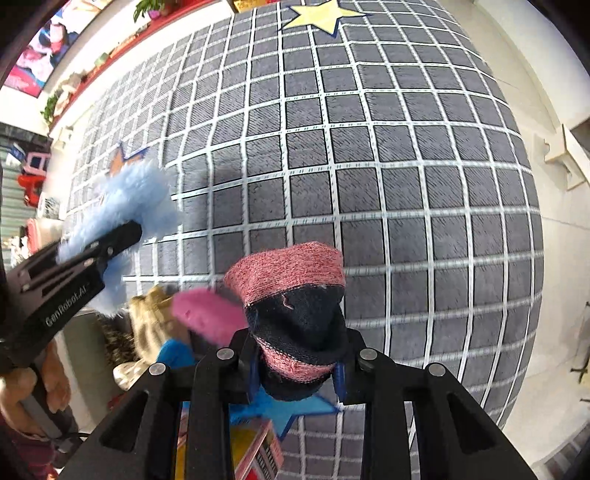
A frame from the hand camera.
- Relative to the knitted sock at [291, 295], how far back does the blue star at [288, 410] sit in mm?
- Roughly 109 mm.
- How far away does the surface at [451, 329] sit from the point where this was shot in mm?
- I'd estimate 164 mm.
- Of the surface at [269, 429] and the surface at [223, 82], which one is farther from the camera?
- The more distant is the surface at [223, 82].
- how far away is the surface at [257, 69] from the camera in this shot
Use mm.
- Estimated at 211 mm.
